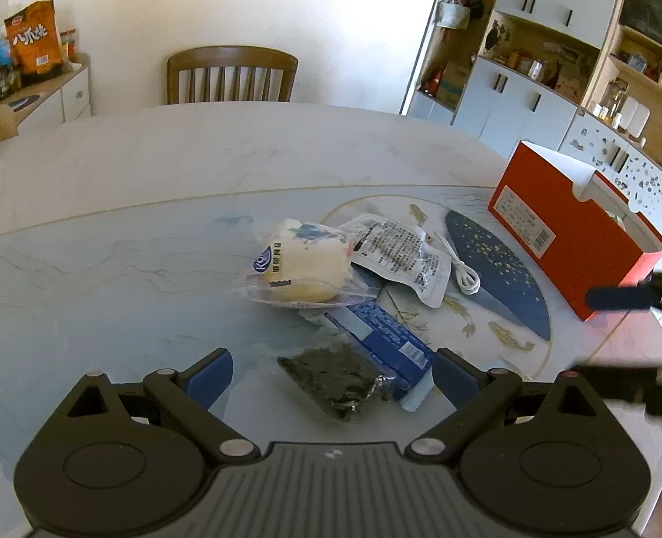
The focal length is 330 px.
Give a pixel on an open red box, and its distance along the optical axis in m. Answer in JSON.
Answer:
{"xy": [566, 227], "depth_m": 0.297}

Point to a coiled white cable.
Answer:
[464, 277]

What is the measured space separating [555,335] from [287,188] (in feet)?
1.03

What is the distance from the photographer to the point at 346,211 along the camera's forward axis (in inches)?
12.83

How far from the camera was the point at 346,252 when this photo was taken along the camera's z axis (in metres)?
0.21

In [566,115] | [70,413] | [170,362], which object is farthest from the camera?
[566,115]

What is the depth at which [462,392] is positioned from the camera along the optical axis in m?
0.11

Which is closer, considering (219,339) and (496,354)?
(219,339)

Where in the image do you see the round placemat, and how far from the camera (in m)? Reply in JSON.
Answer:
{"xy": [510, 284], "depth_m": 0.302}

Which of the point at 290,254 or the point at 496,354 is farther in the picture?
the point at 496,354

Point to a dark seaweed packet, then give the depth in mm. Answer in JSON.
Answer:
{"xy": [336, 382], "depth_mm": 160}

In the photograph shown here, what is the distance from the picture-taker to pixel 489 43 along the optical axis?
1965 millimetres

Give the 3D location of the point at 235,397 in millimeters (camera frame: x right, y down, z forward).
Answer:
(-54, 73, 171)

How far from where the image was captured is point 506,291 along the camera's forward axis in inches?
11.46

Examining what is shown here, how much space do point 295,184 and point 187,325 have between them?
20.3 centimetres

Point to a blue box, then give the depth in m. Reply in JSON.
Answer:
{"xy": [382, 342], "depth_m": 0.201}

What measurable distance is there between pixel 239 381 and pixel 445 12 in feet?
10.84

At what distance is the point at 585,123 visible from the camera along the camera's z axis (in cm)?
143.3

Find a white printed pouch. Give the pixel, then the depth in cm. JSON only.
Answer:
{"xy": [401, 253], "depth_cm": 26.9}

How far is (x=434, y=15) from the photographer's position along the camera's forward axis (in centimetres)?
224.8

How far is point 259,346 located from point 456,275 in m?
0.18

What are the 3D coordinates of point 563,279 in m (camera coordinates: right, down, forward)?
(0.268, 0.010, 0.308)

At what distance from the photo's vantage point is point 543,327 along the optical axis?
0.869 ft
